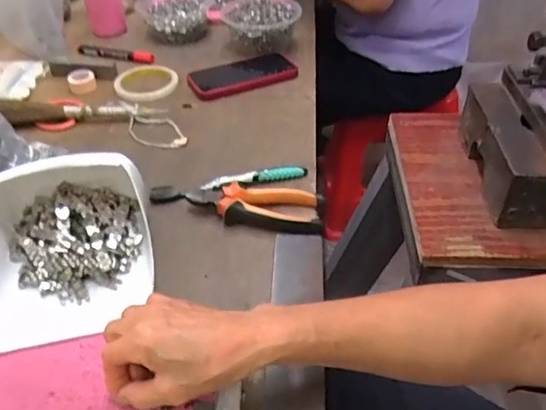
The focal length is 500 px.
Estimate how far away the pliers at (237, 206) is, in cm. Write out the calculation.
Opposite edges: (149, 199), (320, 218)
Real size across the line of sight ≈ 19.3 cm
Size in the image = sqrt((320 - 149)^2 + (218 - 199)^2) = 172 px
Depth = focal length * real size / size in the image = 500 * 19.3 / 172 = 56.1 cm
